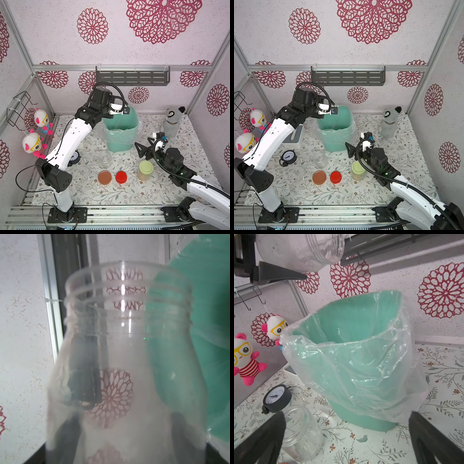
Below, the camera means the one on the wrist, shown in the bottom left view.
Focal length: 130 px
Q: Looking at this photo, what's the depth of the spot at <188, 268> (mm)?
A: 164 millimetres
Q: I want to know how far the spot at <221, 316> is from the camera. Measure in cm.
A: 24.0 centimetres
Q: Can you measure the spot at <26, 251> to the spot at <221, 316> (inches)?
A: 19.4 inches
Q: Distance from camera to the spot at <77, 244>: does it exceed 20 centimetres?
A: yep
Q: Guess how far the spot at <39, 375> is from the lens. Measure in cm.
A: 38.8 centimetres
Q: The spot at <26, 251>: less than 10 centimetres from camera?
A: nope
